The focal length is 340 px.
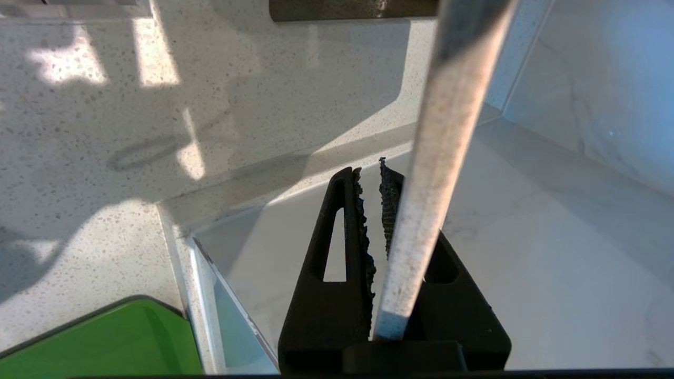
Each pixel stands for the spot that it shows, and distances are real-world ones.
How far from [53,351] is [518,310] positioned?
1.453 feet

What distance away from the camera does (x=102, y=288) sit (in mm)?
328

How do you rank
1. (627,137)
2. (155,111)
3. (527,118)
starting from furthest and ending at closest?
1. (527,118)
2. (627,137)
3. (155,111)

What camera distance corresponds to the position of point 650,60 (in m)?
0.486

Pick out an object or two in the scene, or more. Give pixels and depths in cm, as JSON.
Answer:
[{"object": "green board", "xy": [99, 342], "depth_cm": 34.6}]

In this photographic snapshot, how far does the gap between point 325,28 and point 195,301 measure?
1.056ft

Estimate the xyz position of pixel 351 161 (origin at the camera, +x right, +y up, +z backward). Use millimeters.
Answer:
(19, 38, -478)

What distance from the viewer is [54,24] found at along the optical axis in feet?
0.719

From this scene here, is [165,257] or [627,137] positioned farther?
[627,137]

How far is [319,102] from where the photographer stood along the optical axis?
40.6 centimetres

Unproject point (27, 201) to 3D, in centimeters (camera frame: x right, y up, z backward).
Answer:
(-23.8, -1.0, -25.6)

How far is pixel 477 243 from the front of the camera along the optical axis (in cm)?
38.5

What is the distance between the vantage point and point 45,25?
0.709 ft

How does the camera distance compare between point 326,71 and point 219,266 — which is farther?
point 326,71

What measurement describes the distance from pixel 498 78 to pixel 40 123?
68.1cm

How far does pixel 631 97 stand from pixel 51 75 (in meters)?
0.713

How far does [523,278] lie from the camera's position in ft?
1.151

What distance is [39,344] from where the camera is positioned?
11.99 inches
